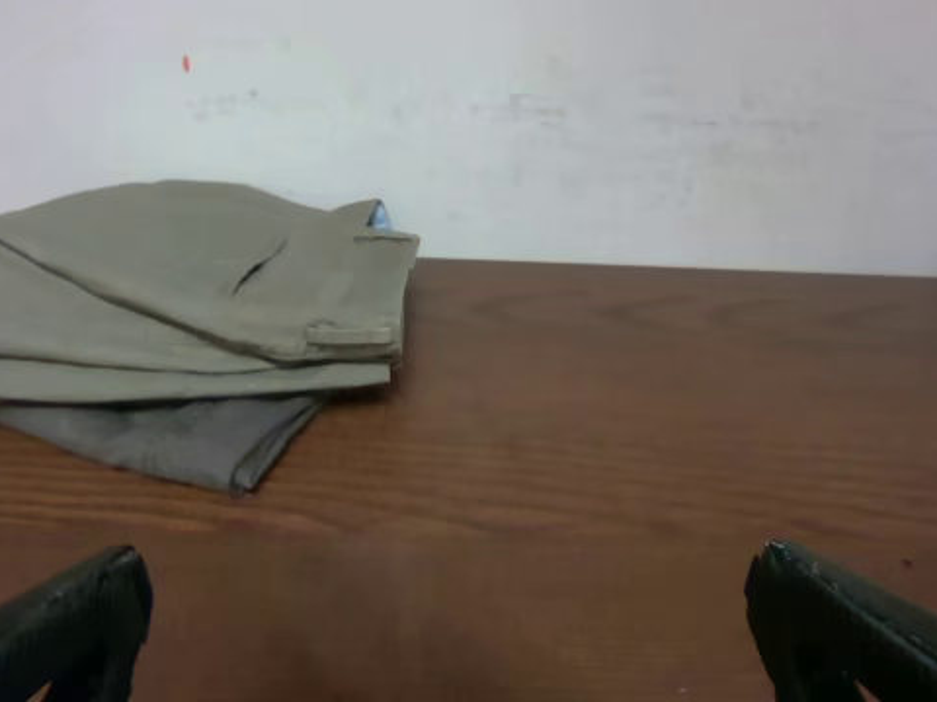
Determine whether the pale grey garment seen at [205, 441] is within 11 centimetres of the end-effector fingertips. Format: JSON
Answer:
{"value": false}
